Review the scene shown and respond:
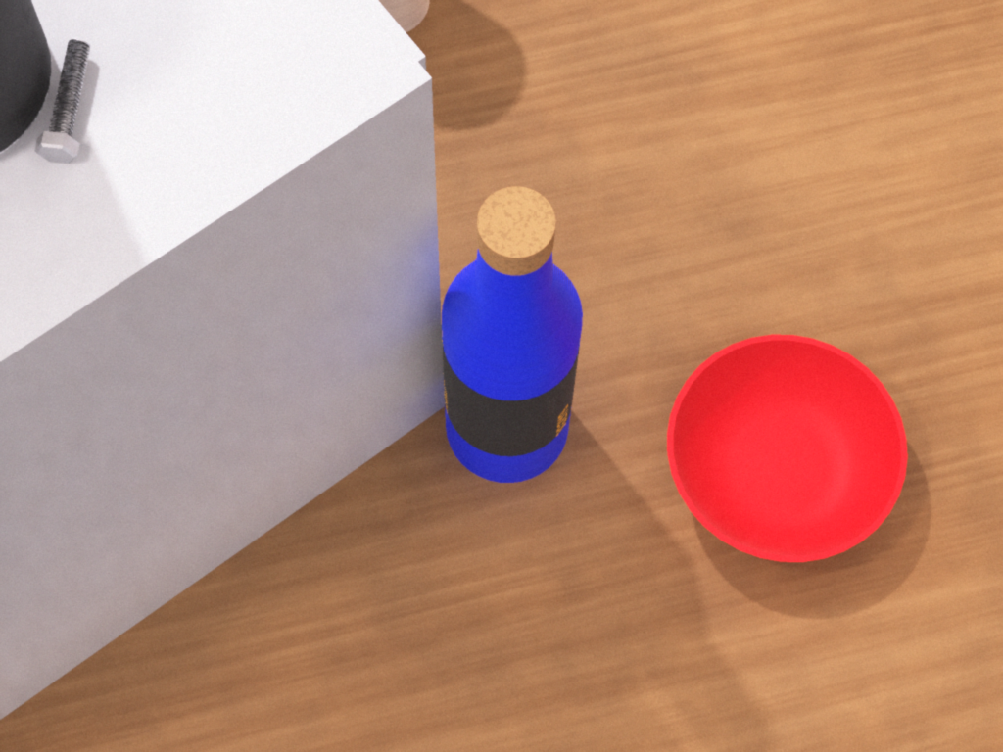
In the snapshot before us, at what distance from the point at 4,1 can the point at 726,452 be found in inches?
18.50

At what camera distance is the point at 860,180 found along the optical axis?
1.03 m

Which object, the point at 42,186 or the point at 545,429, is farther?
the point at 545,429

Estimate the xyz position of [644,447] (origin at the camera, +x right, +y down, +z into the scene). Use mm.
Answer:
(69, 35, 980)

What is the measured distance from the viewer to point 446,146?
103.7cm

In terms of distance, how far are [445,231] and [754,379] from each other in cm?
17.4

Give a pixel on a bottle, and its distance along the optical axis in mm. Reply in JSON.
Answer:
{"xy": [510, 344], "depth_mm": 826}

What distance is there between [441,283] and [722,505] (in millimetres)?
180

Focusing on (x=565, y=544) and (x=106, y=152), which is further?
(x=565, y=544)

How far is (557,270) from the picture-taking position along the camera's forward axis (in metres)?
0.83

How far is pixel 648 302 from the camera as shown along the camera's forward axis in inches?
39.67

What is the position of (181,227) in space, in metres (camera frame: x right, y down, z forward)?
(-0.105, -0.049, 0.662)

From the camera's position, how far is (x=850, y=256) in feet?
3.34

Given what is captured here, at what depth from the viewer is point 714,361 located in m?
0.96

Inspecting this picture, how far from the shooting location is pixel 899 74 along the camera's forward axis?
3.463 ft

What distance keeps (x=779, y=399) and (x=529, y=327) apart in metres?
0.21

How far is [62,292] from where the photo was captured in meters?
0.65

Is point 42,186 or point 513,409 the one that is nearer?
point 42,186
